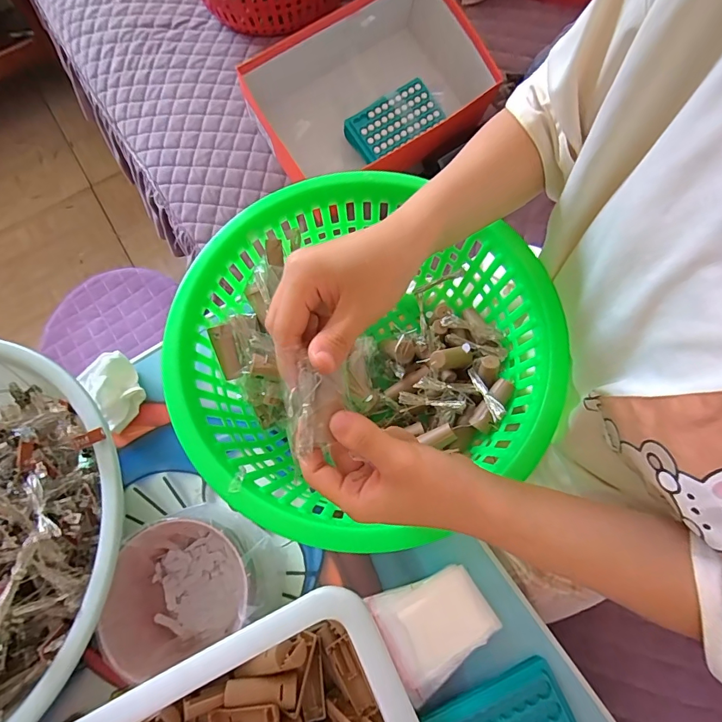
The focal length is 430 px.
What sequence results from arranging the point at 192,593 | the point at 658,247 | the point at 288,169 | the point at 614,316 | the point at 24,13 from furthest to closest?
1. the point at 24,13
2. the point at 288,169
3. the point at 192,593
4. the point at 614,316
5. the point at 658,247

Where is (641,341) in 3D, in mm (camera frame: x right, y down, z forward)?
(175, -12, 266)

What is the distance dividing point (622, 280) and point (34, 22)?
155.4 cm

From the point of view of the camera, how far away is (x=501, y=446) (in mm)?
354

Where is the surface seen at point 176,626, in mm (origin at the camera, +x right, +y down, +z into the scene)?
(-168, 241, 388)

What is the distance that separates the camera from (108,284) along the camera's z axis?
80.2cm

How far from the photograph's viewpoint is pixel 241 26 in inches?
27.34

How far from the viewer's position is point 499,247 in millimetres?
391

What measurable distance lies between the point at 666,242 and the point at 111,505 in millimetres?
413

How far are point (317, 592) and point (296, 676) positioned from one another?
0.075 m

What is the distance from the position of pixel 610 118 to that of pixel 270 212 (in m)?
0.275

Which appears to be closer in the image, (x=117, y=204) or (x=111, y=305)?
(x=111, y=305)

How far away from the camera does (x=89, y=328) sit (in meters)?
0.782

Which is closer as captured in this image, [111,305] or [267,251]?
[267,251]

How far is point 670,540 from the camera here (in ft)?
0.897

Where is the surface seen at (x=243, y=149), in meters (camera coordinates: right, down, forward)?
(-0.176, -0.316, 0.638)

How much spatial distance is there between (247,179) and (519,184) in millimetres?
428

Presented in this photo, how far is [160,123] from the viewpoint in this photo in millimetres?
674

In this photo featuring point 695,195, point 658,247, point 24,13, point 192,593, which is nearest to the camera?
point 695,195

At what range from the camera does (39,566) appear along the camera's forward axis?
31.9cm

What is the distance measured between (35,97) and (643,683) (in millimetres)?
1816

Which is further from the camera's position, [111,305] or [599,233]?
[111,305]

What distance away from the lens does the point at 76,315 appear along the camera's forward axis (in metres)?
0.791
